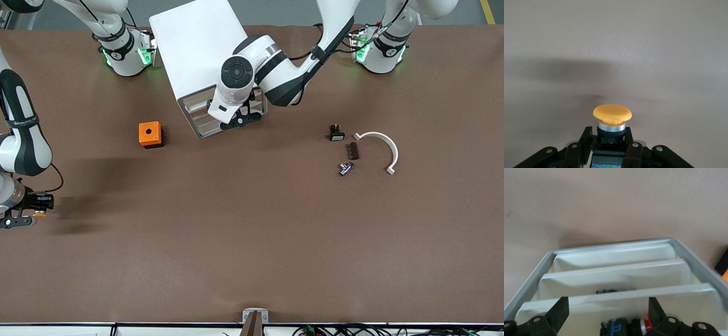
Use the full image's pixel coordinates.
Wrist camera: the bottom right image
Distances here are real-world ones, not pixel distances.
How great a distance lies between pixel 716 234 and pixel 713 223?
0.030 m

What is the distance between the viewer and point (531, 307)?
168 millimetres

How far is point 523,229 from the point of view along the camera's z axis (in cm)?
28.7

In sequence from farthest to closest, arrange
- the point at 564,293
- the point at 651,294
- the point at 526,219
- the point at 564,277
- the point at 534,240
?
1. the point at 534,240
2. the point at 526,219
3. the point at 564,293
4. the point at 564,277
5. the point at 651,294

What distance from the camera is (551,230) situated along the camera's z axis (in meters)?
0.289

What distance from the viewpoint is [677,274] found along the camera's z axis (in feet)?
0.772

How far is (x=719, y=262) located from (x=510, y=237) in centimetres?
49.5

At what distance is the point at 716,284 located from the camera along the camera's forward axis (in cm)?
17.4

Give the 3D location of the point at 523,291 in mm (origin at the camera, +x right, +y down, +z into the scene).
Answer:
(-135, 56, 193)

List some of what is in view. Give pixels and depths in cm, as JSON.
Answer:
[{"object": "drawer", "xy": [619, 273], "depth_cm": 23.4}]

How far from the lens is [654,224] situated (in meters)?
0.285

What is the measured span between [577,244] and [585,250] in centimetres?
2.8

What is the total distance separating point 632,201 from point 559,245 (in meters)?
0.186

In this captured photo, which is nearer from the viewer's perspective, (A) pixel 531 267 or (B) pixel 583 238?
(B) pixel 583 238

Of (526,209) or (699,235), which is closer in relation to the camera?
(526,209)

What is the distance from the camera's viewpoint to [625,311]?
185 mm

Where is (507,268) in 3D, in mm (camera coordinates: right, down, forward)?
(-275, 39, 338)

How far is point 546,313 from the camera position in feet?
0.381
